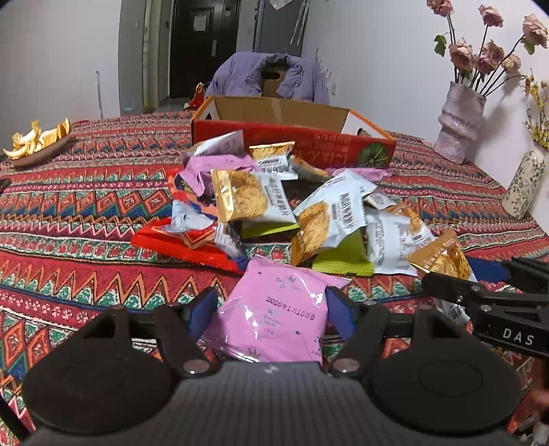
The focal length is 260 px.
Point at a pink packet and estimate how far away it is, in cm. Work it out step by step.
Location: (273, 316)
Edges: (228, 296), (324, 329)
Apparent size = √((324 - 228)² + (329 - 296)²) = 102 px
Actual size ≈ 5.7 cm
Distance from the camera = focal length × actual size / apparent size = 260 × 5.7 / 102 = 14.5 cm
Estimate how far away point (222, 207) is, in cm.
22.8
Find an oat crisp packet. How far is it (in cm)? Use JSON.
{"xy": [244, 196], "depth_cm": 24.1}
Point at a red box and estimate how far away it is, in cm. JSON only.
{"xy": [325, 132], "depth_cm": 35.6}
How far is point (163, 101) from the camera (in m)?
3.826
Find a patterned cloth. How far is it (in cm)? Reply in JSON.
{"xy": [71, 214], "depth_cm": 25.0}
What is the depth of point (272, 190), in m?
0.269
